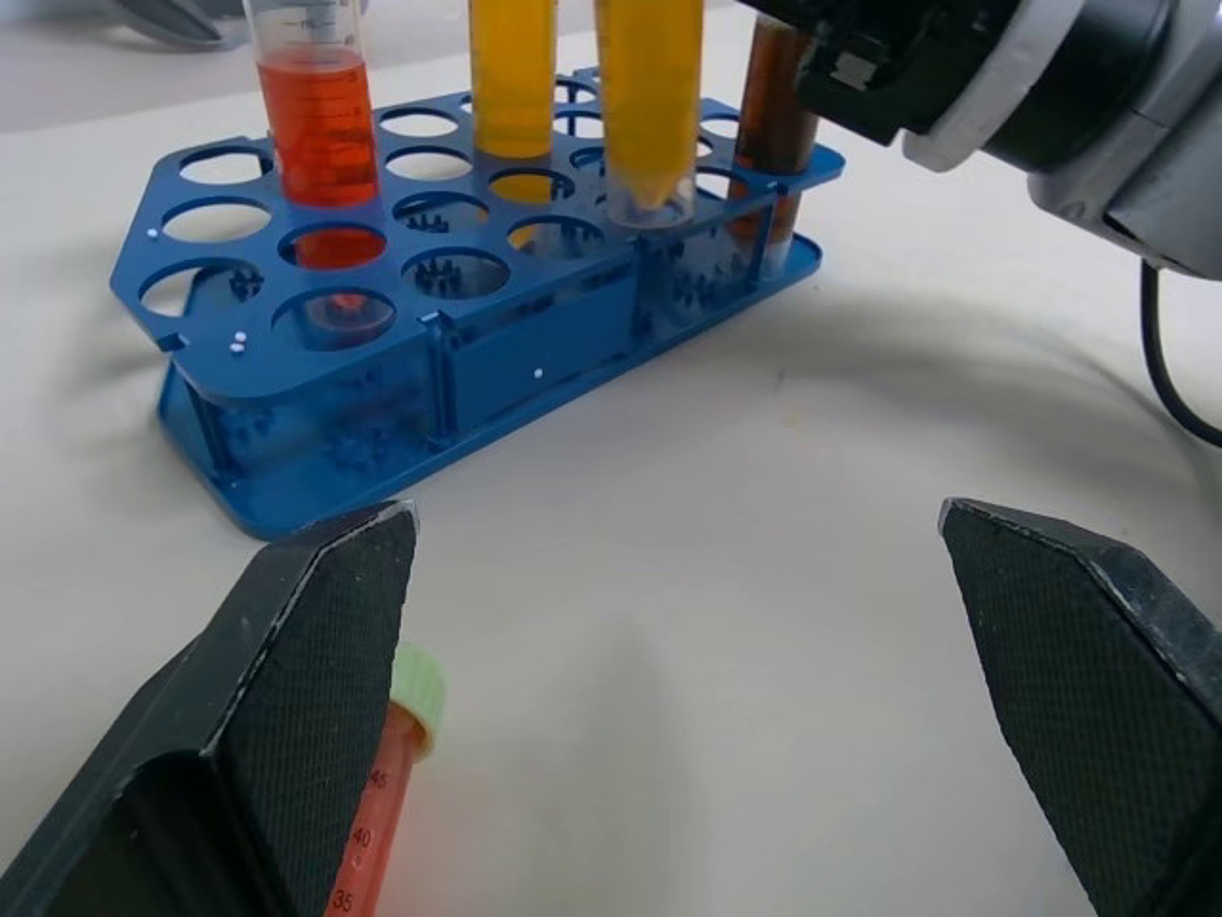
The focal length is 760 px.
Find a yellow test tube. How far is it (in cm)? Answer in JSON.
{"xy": [652, 39], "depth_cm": 19.7}
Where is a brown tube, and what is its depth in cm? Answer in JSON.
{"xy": [778, 128], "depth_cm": 26.1}
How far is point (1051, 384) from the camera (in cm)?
25.8
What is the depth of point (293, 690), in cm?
6.6
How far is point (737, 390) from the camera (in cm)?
24.7
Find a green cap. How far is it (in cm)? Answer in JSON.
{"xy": [417, 679], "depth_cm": 13.2}
